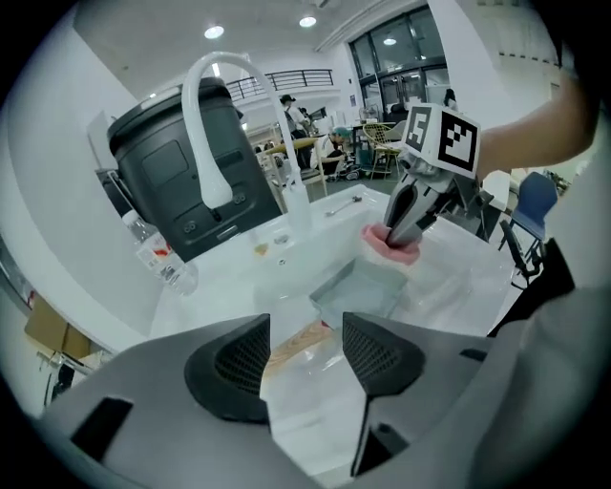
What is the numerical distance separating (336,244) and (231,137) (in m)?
0.573

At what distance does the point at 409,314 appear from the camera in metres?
0.282

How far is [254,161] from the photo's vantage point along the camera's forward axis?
1.863ft

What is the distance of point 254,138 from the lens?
14.850ft

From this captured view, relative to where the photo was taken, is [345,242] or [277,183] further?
[277,183]

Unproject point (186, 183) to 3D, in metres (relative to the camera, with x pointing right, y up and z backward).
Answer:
(-0.440, 0.221, -0.421)

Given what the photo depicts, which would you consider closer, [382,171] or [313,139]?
[313,139]

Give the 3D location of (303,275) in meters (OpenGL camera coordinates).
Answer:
(-0.007, -0.090, -0.397)

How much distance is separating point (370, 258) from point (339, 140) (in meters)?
3.217

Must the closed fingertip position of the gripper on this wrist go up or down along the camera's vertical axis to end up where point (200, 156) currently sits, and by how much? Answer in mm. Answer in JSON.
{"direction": "up", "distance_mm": 124}

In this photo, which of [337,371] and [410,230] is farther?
[337,371]

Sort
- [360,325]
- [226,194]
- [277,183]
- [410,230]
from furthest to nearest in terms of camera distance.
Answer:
[277,183] → [410,230] → [226,194] → [360,325]

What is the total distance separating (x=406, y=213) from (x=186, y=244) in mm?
711

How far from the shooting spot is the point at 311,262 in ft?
1.280

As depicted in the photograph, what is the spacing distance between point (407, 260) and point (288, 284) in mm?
296

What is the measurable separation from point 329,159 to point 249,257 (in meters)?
2.247

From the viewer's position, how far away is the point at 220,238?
56.7 cm

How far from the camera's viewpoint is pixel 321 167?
104.4 centimetres

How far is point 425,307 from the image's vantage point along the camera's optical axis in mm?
277

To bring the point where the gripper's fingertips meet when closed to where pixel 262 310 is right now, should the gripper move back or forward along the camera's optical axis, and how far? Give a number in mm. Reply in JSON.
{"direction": "forward", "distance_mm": 202}

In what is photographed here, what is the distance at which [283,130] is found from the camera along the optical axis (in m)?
0.232

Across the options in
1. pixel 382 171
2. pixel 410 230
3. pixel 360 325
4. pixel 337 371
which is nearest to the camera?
pixel 360 325

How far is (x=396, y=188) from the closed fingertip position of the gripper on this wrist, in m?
0.221

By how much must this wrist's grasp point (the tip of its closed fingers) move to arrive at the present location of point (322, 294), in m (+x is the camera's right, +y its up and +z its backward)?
(0.035, -0.079, -0.250)

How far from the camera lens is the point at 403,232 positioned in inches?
6.87

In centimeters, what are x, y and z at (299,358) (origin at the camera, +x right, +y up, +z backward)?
(-1.4, -24.5, -25.8)

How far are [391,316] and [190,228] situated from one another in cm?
73.4
